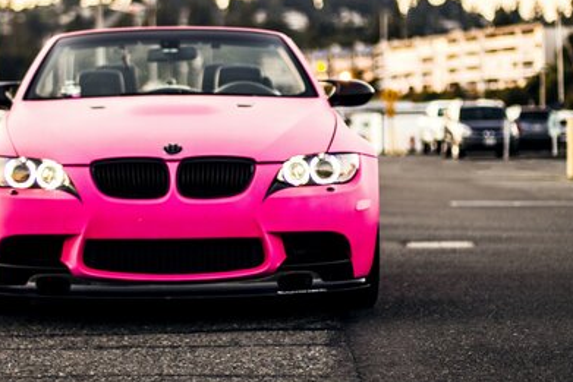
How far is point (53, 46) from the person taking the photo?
766 centimetres

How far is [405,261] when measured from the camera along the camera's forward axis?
898 centimetres

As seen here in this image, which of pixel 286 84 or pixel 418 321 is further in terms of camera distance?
pixel 286 84

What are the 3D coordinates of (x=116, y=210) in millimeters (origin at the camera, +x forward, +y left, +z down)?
(5886, 768, 86)

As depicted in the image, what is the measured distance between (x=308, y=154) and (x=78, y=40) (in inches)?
85.7

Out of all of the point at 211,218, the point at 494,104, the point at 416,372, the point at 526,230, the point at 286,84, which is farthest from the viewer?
the point at 494,104

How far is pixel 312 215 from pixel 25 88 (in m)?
2.02

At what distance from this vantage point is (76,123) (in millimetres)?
6346

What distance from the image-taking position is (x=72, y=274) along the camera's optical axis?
593 cm

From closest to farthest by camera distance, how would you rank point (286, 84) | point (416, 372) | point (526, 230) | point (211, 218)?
point (416, 372) → point (211, 218) → point (286, 84) → point (526, 230)

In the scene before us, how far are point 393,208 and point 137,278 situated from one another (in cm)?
950

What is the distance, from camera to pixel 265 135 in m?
6.17

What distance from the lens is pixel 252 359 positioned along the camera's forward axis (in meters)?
5.20

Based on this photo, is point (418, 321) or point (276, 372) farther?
point (418, 321)

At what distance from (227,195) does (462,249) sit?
13.5 feet

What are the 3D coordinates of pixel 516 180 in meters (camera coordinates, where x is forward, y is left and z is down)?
(23.00, -4.02, -0.18)

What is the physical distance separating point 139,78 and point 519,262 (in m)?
2.95

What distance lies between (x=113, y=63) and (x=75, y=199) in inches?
66.7

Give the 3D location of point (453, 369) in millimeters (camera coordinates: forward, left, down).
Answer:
(4943, -626, 670)

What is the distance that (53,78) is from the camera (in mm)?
7340

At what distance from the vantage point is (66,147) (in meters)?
6.07

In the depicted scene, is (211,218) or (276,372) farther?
(211,218)

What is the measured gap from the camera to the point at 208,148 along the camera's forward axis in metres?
6.04
